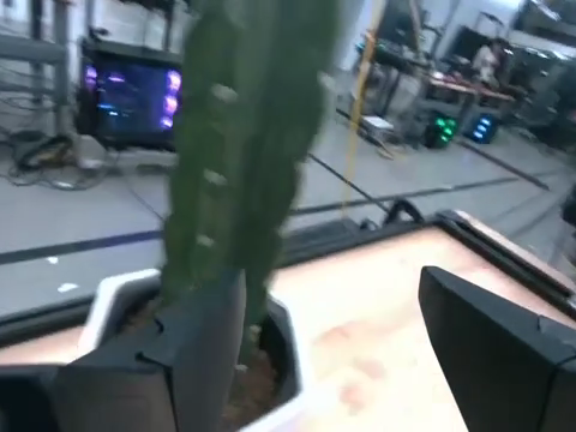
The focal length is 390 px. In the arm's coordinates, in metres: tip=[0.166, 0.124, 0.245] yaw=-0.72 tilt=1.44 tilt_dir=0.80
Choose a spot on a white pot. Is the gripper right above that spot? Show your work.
White pot: at (101, 312)
Where the gripper would land: below the image
Error right in the image ≈ -0.093 m
Error up in the image ≈ 0.086 m
Image right, in the arm's axes = (cos(yaw), sin(yaw)) = (cos(-0.72), sin(-0.72)) = (0.752, -0.659)
Image up, in the arm's axes = (-sin(yaw), cos(yaw)) = (0.659, 0.752)
Move = error right * image right + error up * image up = -0.093 * (0.752, -0.659) + 0.086 * (0.659, 0.752) = (-0.013, 0.126) m
Goal = tip + move = (0.166, 0.124) + (-0.013, 0.126) = (0.153, 0.250) m
Length of the move = sqrt((-0.013)^2 + 0.126^2) = 0.127 m
Lined up (within 0.02 m)? 0.127 >= 0.02, so no
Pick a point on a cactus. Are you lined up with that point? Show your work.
Cactus: at (258, 41)
Where the gripper would land: below the image
Error right in the image ≈ -0.042 m
Error up in the image ≈ 0.052 m
Image right, in the arm's axes = (cos(yaw), sin(yaw)) = (cos(-0.72), sin(-0.72)) = (0.752, -0.659)
Image up, in the arm's axes = (-sin(yaw), cos(yaw)) = (0.659, 0.752)
Move = error right * image right + error up * image up = -0.042 * (0.752, -0.659) + 0.052 * (0.659, 0.752) = (0.003, 0.067) m
Goal = tip + move = (0.166, 0.124) + (0.003, 0.067) = (0.169, 0.191) m
Length of the move = sqrt(0.003^2 + 0.067^2) = 0.067 m
Lined up (within 0.02 m)? 0.067 >= 0.02, so no
